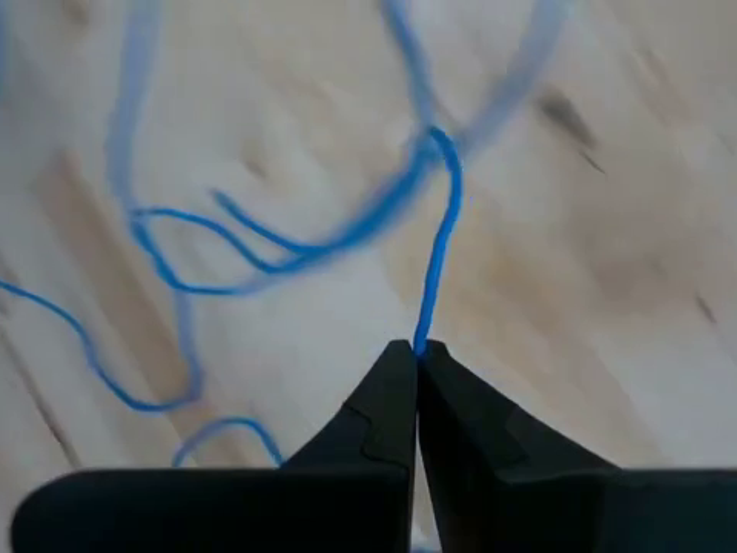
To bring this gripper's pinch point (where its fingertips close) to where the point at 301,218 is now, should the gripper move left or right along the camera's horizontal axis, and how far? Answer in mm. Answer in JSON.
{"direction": "left", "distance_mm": 34}

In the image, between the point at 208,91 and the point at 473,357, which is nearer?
the point at 473,357

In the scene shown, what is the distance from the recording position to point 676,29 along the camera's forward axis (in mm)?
119

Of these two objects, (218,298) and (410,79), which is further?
(218,298)

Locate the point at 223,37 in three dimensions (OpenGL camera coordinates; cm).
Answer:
(-5.0, 8.3, -17.2)

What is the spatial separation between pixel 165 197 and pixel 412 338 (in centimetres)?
11.4

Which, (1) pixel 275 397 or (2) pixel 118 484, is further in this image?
(1) pixel 275 397

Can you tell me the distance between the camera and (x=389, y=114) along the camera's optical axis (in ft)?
0.50

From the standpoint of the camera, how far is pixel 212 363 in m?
0.20

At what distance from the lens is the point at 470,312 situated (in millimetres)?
155

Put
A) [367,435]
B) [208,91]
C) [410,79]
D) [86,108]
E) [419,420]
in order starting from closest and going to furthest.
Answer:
[367,435] < [419,420] < [410,79] < [208,91] < [86,108]

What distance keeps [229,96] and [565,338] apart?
5.44 inches

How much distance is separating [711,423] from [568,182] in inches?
2.99

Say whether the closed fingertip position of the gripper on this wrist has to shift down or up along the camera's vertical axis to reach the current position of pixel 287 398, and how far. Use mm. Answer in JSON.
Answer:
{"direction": "down", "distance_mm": 29}

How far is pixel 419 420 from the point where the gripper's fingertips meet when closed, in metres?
0.02

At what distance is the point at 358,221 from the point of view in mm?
165

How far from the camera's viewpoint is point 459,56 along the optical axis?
0.463ft

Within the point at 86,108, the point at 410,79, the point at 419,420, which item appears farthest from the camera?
the point at 86,108

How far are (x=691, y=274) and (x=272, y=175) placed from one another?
0.13 metres

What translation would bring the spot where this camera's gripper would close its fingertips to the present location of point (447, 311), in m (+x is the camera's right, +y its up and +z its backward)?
(0.015, 0.008, -0.049)

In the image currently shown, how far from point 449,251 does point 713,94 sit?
0.08 metres

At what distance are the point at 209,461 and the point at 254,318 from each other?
7.5 centimetres

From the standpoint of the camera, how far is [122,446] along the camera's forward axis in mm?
242

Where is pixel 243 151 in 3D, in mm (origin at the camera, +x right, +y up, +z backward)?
(-45, 45, -178)

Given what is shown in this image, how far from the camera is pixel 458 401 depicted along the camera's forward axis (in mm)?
76

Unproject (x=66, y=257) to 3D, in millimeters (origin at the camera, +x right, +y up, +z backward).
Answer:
(-141, 9, -230)

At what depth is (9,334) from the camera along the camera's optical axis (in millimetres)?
263
